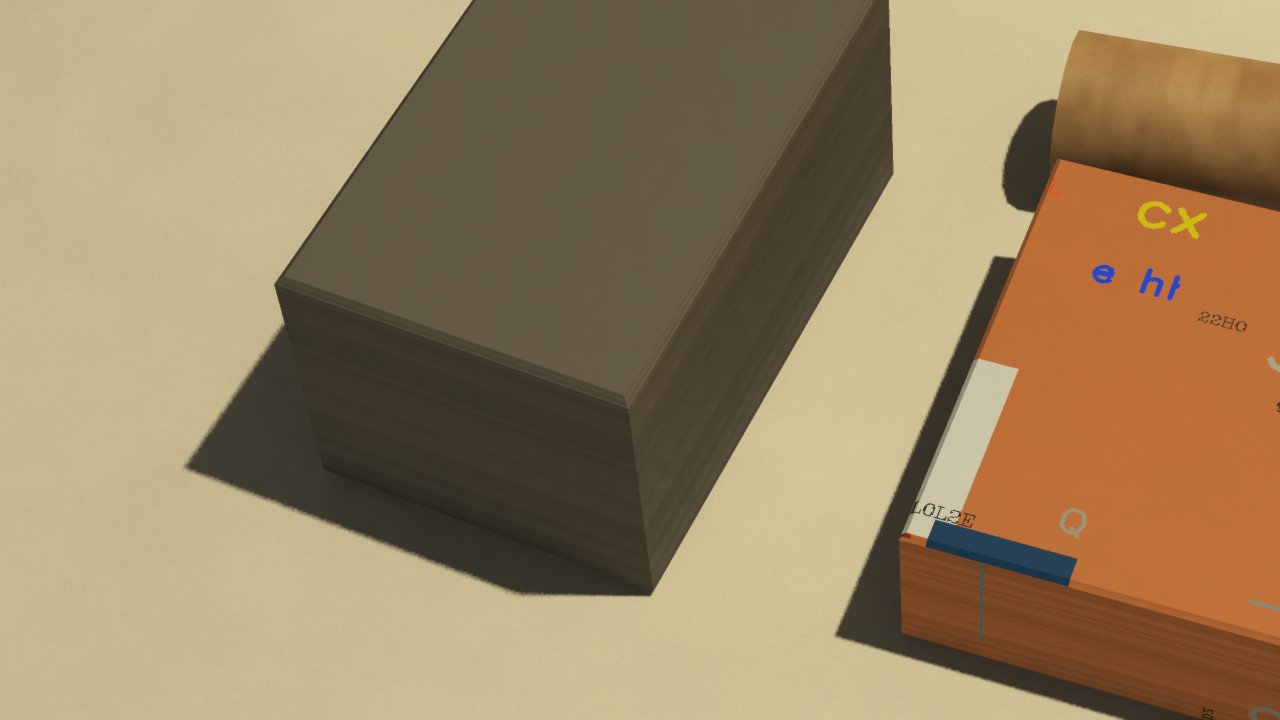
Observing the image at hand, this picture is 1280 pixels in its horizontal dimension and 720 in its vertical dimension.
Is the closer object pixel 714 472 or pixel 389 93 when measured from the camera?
pixel 714 472

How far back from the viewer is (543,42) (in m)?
0.500

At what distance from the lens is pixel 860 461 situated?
0.507m

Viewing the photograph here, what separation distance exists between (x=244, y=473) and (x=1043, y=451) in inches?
5.07

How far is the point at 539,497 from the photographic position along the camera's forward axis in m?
0.488

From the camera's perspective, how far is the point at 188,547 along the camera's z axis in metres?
0.507

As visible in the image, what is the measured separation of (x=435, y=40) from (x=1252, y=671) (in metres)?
0.193

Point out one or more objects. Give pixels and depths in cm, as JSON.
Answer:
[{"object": "block", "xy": [588, 260], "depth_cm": 47.2}]

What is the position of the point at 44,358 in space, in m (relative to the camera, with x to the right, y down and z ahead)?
(-0.098, 0.000, 0.533)

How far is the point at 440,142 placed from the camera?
1.603ft

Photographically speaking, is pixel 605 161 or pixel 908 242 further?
pixel 908 242

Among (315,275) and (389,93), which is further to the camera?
(389,93)

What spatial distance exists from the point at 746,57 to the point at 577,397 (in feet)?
0.218

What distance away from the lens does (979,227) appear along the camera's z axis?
0.534m

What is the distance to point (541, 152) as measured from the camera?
486mm

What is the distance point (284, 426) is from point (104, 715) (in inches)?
2.28

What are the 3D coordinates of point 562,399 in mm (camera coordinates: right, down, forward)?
(-11, 6, 463)

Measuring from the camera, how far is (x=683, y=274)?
0.469 metres
